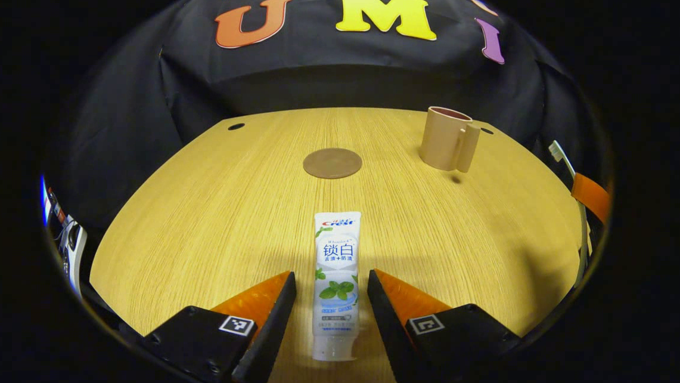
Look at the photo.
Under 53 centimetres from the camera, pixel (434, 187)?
yes
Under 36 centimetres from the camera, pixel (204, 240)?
yes
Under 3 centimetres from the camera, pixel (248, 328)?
no
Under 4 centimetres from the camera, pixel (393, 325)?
no
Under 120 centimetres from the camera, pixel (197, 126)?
yes
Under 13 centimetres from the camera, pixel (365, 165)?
no
